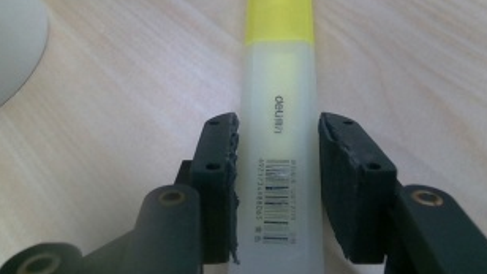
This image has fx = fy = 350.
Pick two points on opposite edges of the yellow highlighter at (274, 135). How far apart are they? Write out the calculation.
Real span ≈ 2.1 cm
Opposite edges: (241, 135), (317, 135)
Span in pixels = 317 - 241 = 76 px
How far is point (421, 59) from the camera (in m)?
0.127
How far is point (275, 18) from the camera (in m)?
0.133
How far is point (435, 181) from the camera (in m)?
0.108
